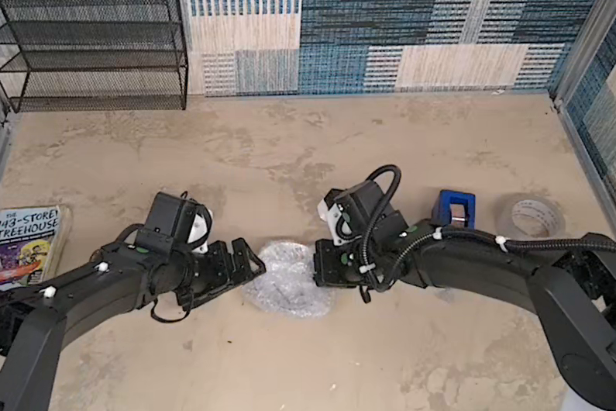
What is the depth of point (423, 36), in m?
1.17
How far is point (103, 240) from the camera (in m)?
1.03
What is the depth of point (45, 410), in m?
0.49
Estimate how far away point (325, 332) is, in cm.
92.0
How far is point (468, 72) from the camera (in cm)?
123.9
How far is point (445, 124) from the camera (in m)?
1.19
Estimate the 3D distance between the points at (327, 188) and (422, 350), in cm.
33.0
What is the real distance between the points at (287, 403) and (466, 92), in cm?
76.7
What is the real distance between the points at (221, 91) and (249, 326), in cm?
53.3
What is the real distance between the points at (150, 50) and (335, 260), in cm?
58.5
